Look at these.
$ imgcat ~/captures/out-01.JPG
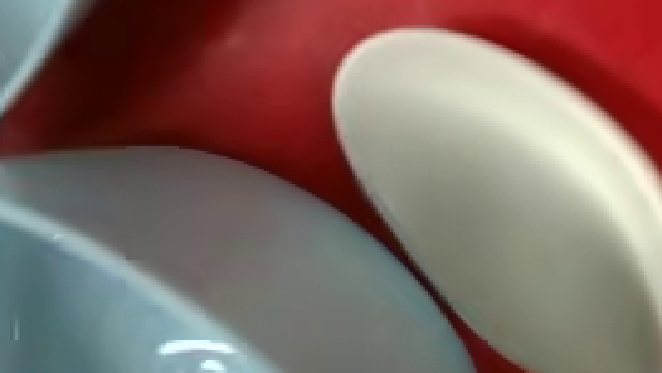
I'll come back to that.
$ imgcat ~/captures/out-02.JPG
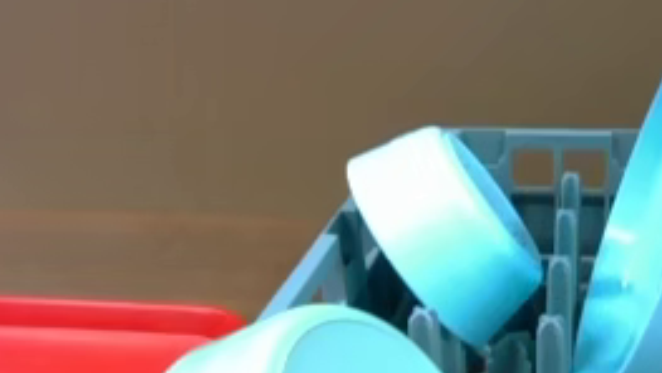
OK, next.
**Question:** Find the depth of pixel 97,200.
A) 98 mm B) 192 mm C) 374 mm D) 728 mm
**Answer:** D

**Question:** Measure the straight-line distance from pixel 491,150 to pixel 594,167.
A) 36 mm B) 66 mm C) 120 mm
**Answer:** B

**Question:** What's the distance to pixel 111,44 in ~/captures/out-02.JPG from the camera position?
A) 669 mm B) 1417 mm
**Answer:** A

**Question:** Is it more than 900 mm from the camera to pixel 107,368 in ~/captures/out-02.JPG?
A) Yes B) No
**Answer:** B

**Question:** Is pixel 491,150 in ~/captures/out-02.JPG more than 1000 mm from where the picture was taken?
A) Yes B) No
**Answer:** B

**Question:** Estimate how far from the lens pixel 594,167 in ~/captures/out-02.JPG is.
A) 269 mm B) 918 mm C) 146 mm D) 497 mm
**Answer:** D

